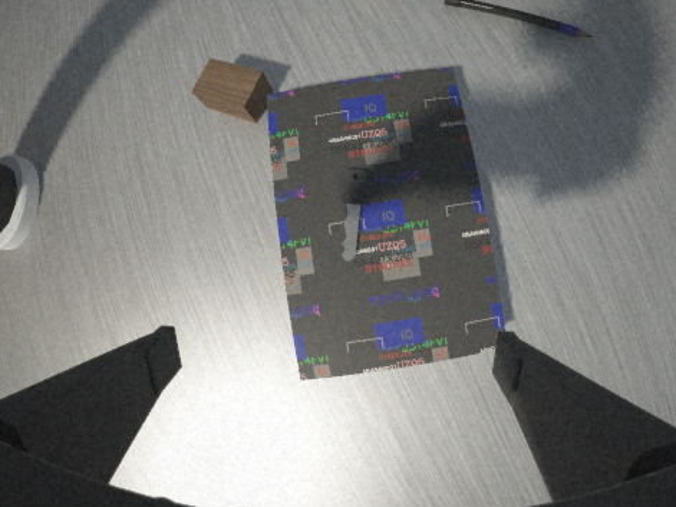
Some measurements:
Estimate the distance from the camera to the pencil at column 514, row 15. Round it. roughly 25 cm
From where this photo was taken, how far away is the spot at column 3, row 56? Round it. roughly 32 cm
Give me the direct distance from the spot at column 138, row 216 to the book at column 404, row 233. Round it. roughly 20 cm
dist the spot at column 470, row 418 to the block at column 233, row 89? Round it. roughly 27 cm
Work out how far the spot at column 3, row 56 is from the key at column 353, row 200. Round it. roughly 49 cm
